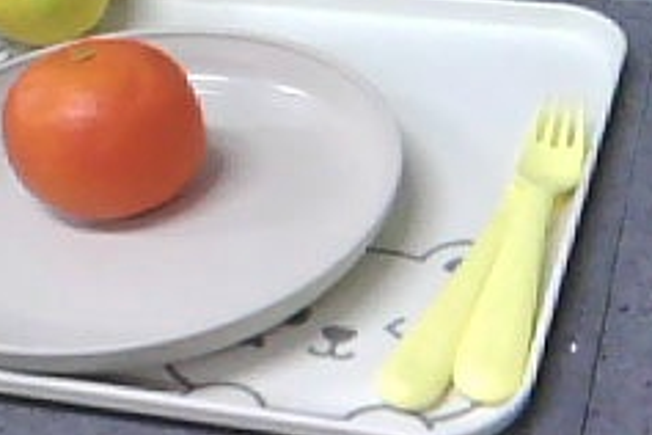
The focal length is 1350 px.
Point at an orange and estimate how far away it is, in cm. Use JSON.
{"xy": [105, 128], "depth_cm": 46.2}
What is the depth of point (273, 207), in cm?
50.3
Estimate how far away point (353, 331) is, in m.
0.452
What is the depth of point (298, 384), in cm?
43.5
